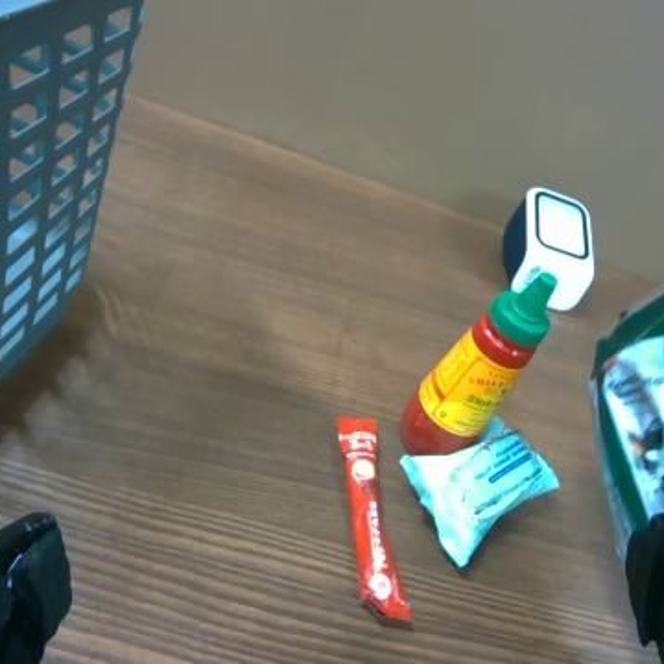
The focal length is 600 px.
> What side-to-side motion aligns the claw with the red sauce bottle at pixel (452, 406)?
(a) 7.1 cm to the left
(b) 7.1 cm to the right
b
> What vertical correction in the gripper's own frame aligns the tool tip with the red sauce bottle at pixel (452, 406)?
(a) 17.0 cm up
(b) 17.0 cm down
b
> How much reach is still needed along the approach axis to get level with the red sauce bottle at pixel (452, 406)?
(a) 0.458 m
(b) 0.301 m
b
